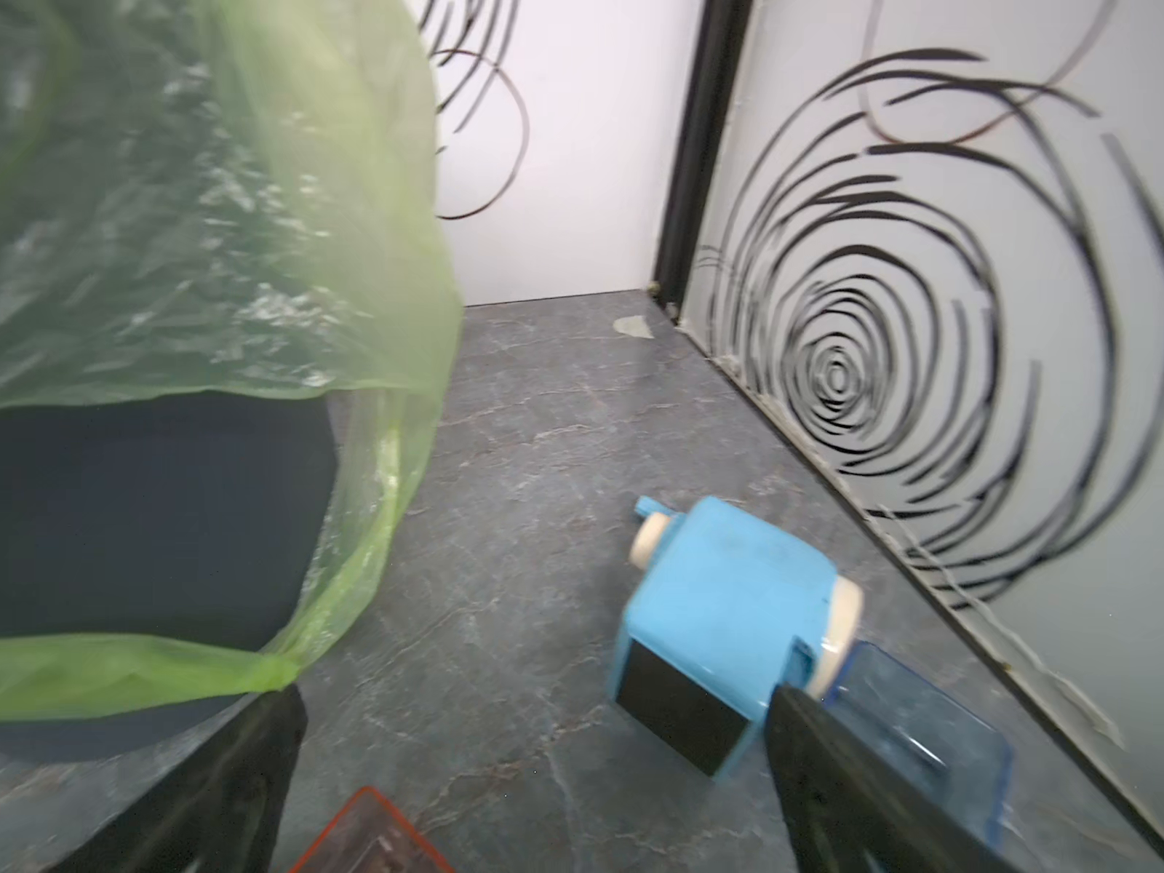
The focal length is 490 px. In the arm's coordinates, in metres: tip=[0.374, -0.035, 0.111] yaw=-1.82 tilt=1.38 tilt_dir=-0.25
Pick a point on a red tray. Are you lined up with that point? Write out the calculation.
Red tray: pixel (365, 836)
Going straight down, the gripper lands at: (539, 870)
Error right in the picture ≈ -0.059 m
Error up in the picture ≈ 0.008 m
Picture right, in the arm's axes = (cos(yaw), sin(yaw)) = (cos(-1.82), sin(-1.82)) = (-0.247, -0.969)
Picture up, in the arm's axes = (-sin(yaw), cos(yaw)) = (0.969, -0.247)
Move = error right · picture right + error up · picture up = -0.059 · (-0.247, -0.969) + 0.008 · (0.969, -0.247) = (0.022, 0.055) m
Goal = tip + move = (0.374, -0.035) + (0.022, 0.055) = (0.396, 0.020) m
Length of the move = √(0.022² + 0.055²) = 0.059 m
Lined up (within 0.02 m)? 0.059 ≥ 0.02, so no
